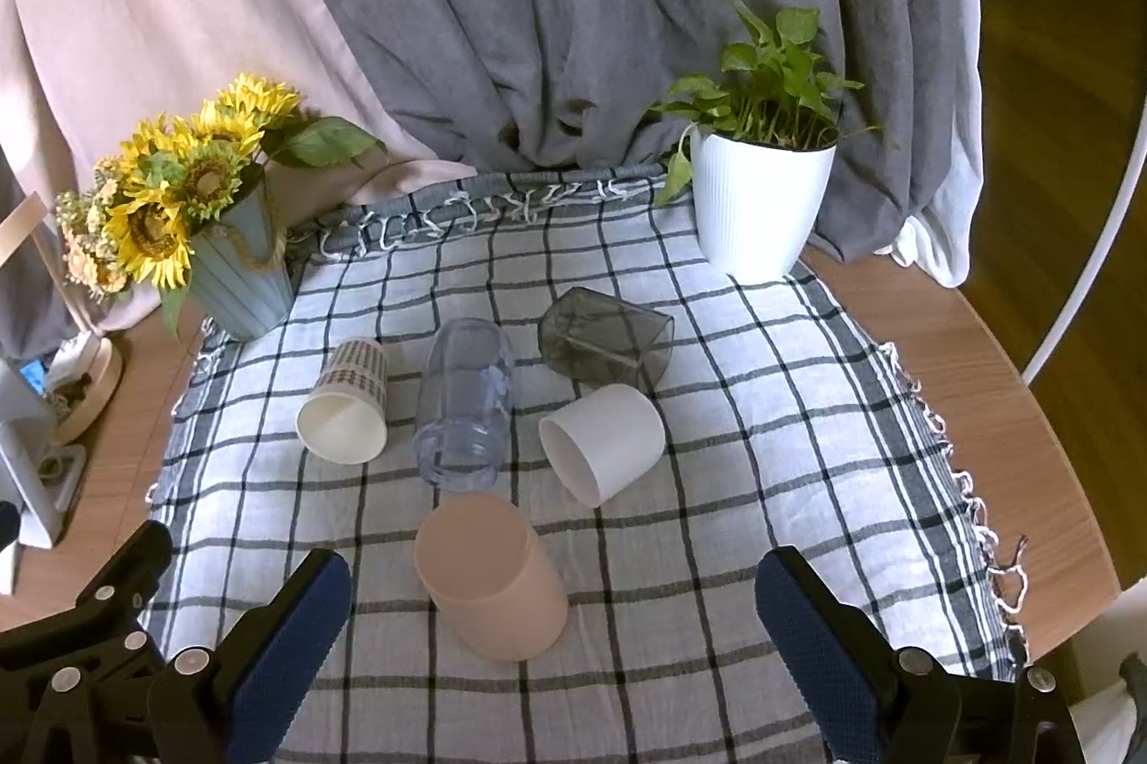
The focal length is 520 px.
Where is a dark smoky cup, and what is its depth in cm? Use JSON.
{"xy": [605, 335], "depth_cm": 38.7}
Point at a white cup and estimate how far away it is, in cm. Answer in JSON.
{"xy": [601, 444], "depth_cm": 31.2}
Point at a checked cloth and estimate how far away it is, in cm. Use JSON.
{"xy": [628, 677], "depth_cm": 27.6}
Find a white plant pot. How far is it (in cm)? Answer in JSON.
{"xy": [758, 208], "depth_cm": 40.9}
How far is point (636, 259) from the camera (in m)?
0.52
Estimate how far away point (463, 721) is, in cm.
26.6
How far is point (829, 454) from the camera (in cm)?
35.1
